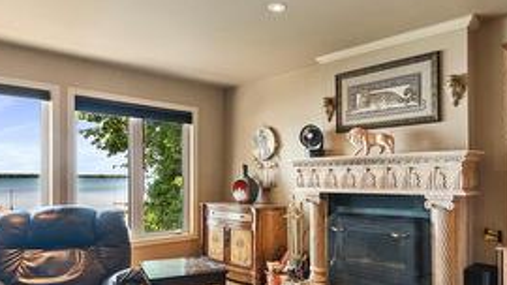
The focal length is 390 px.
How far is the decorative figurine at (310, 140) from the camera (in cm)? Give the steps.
Opposite edges: (312, 123), (312, 157)
Actual size ≈ 35.0 cm
Size in pixels = 157 - 123 = 34 px
Distance = focal length * actual size / size in pixels = 390 * 35.0 / 34 = 401.5 cm
